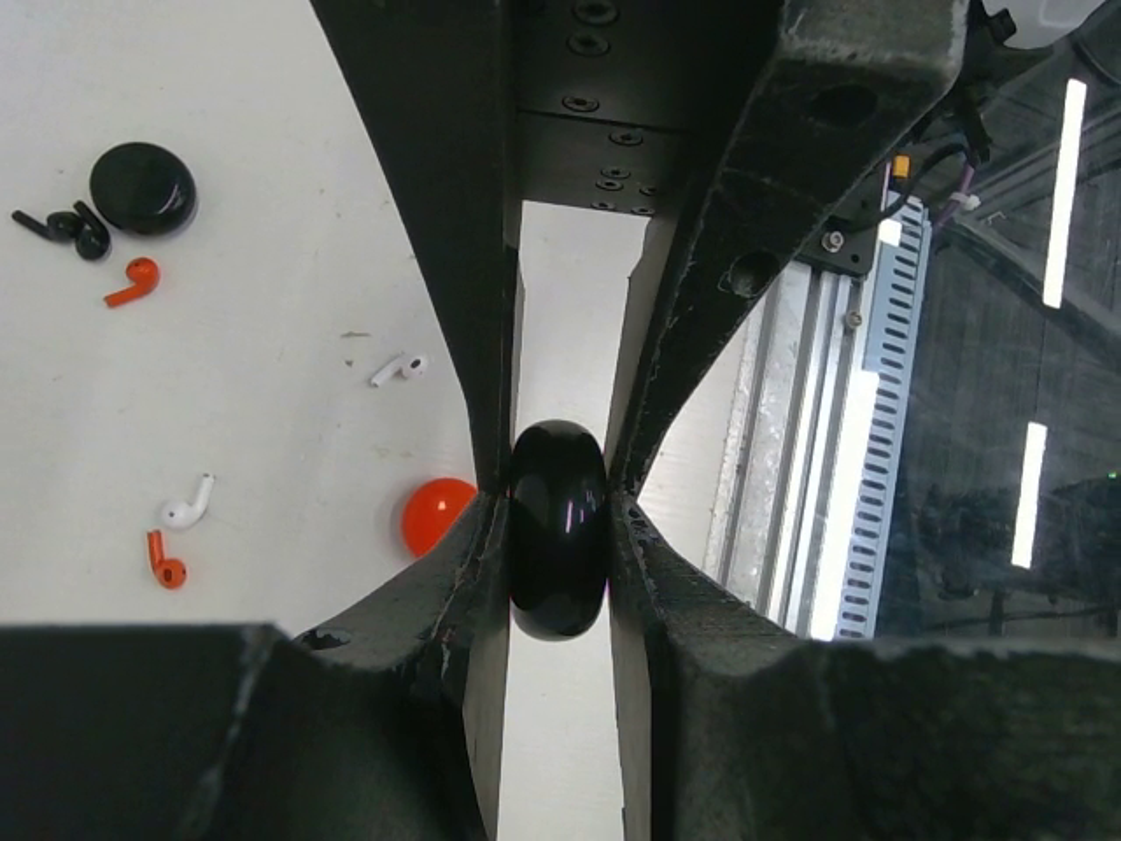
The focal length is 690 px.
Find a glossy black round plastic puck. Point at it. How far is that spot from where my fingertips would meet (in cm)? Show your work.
Where the fingertips would meet: at (561, 510), depth ≈ 14.9 cm
Glossy black round plastic puck: at (142, 188), depth ≈ 35.2 cm
Ahead = object depth − fingertip depth = 35.2 − 14.9 = 20.3 cm
Right of the fingertips ≈ -21.7 cm
Down from the fingertips ≈ -14.2 cm
Total distance = √(ahead² + right² + down²) = √(20.3² + (-21.7)² + (-14.2)²) = 32.9 cm
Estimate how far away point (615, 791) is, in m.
0.394
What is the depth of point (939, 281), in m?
0.486
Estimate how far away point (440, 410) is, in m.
0.393
